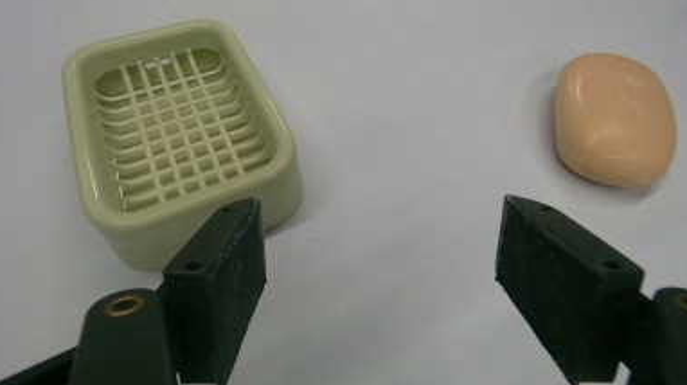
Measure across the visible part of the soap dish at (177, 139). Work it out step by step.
Physical size ~ 8.2 cm
Edges: (76, 175), (272, 102)
Apparent size = sqrt((272 - 76)**2 + (175 - 102)**2) = 209 px
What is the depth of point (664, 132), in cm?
18.6
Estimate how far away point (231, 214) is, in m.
0.091
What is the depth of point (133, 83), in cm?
20.3
